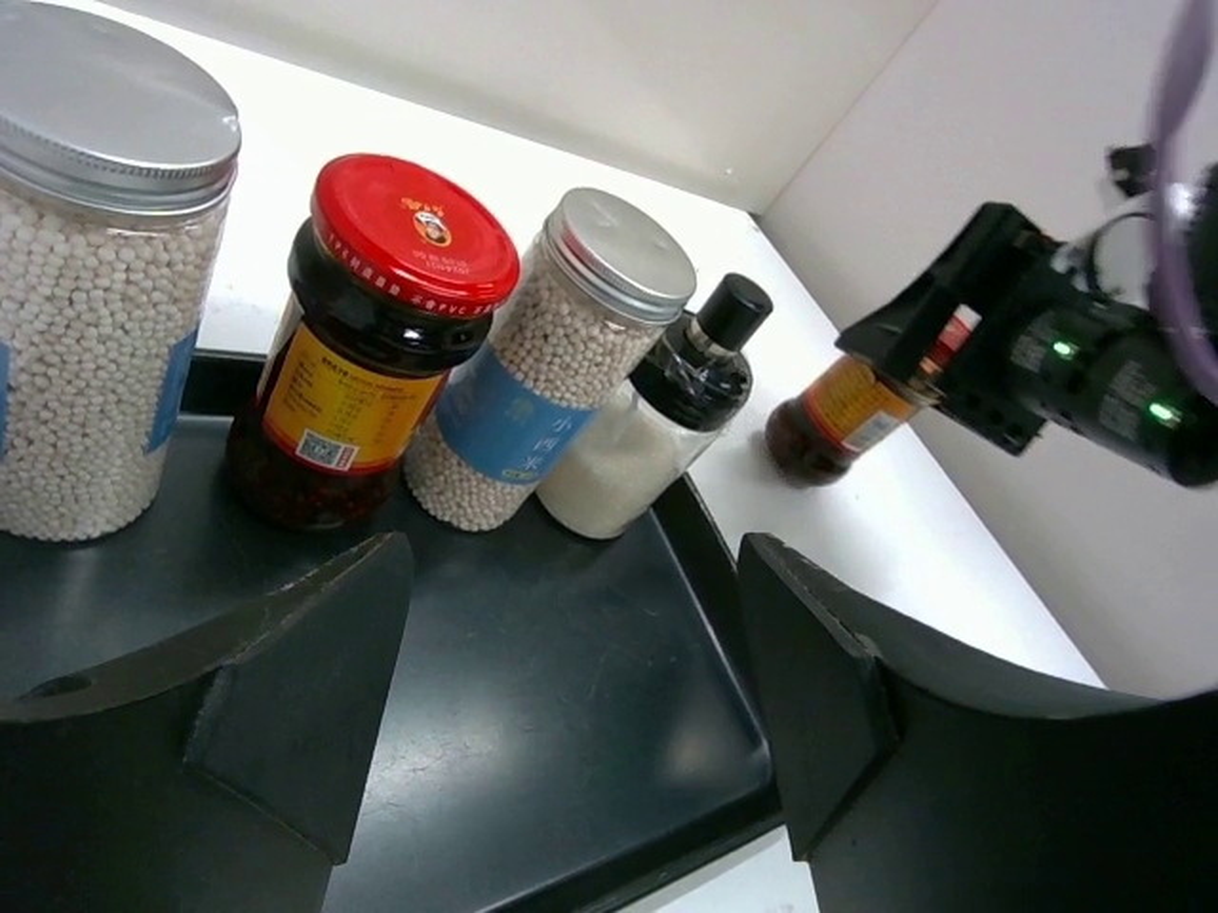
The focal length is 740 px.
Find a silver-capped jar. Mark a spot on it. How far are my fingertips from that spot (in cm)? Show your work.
Where the fingertips would meet: at (571, 550), depth ~ 14.9 cm
Silver-capped jar: at (606, 280), depth ~ 24.4 cm
Ahead = object depth - fingertip depth = 24.4 - 14.9 = 9.5 cm
Right of the fingertips ~ 0.8 cm
Down from the fingertips ~ -7.8 cm
Straight-line distance = sqrt(ahead**2 + right**2 + down**2) = sqrt(9.5**2 + 0.8**2 + (-7.8)**2) = 12.3 cm
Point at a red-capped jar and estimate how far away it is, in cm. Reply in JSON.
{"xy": [404, 267], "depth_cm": 20.7}
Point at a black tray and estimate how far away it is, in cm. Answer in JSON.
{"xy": [573, 752], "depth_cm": 29.8}
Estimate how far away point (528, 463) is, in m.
0.31
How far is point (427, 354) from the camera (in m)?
0.23
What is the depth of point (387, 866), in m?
0.24
